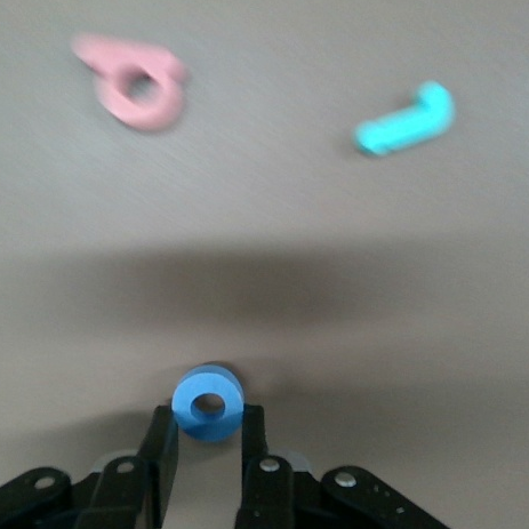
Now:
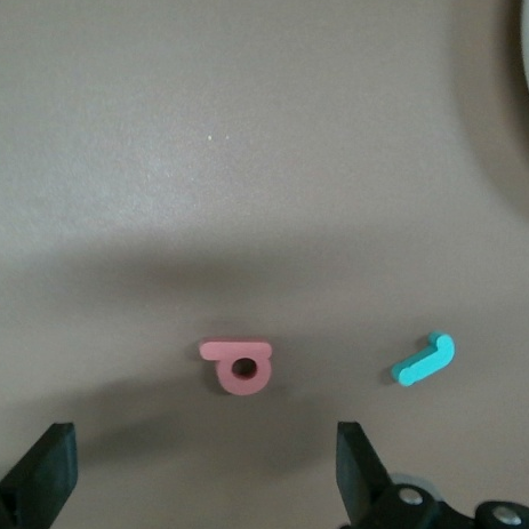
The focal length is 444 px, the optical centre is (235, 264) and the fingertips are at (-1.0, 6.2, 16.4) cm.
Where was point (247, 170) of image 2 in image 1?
out of view
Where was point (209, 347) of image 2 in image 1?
[84, 41]
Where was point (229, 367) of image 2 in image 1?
[113, 76]
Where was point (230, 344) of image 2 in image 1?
[112, 40]
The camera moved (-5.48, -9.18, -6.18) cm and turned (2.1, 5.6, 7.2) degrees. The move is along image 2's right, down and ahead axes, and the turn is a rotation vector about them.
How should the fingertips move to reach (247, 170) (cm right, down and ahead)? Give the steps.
Same point in image 1: out of view, so can't triangulate
Depth ~ 20.0 cm
Right of the camera = (x - centre x) * depth / focal length = (247 - 235) * 20.0 / 444 = 0.5 cm
Down from the camera = (y - centre y) * depth / focal length = (170 - 264) * 20.0 / 444 = -4.2 cm
From the fingertips = (right, down, depth) - fingertips = (0.5, -4.2, 20.0) - (-1.0, 6.2, 16.4) = (1.5, -10.4, 3.6) cm
Is that point where the fingertips would close? no
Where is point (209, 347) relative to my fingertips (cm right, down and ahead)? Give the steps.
Same point in image 1: (84, 41)
Lens distortion: small
Without the rotation = (84, 41) rotated by (-2.1, -5.6, -7.2) degrees = (10, 76)
Shift in y = 76 - 347 = -271 px
Pixels from centre = 76 - 264 = -188 px
Depth = (focal length * move down - pixels from centre * move ahead) / shift = (444 * (-9.18) - (-188) * (-6.18)) / (-271) = (-4075.92 - 1161.84) / (-271) = -5237.76 / (-271) = 19.3 cm
Right of the camera = (x - centre x) * depth / focal length = (209 - 235) * 19.3 / 444 = -1.1 cm
Down from the camera = (y - centre y) * depth / focal length = (347 - 264) * 19.3 / 444 = 3.6 cm
From the fingertips = (right, down, depth) - fingertips = (-1.1, 3.6, 19.3) - (-1.0, 6.2, 16.4) = (-0.1, -2.6, 2.9) cm
Is that point where the fingertips would close? no
